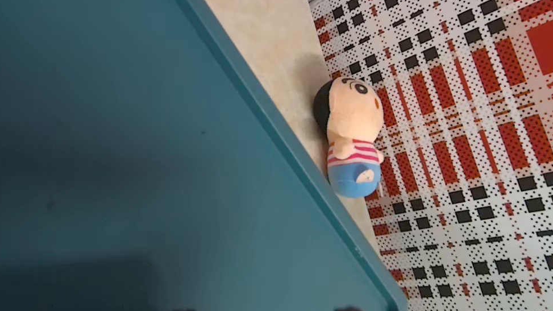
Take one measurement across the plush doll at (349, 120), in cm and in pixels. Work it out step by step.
Actual size ≈ 16.4 cm
Edges: (340, 78), (367, 194)
Size in pixels = √((367 - 340)² + (194 - 78)²) = 119 px
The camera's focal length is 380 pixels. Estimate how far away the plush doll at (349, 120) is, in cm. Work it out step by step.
Depth = focal length · actual size / size in pixels = 380 · 16.4 / 119 = 52.4 cm
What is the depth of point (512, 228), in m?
0.587
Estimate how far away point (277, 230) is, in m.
0.140
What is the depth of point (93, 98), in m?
0.111
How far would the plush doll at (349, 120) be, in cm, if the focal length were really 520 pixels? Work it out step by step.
Depth = focal length · actual size / size in pixels = 520 · 16.4 / 119 = 71.7 cm
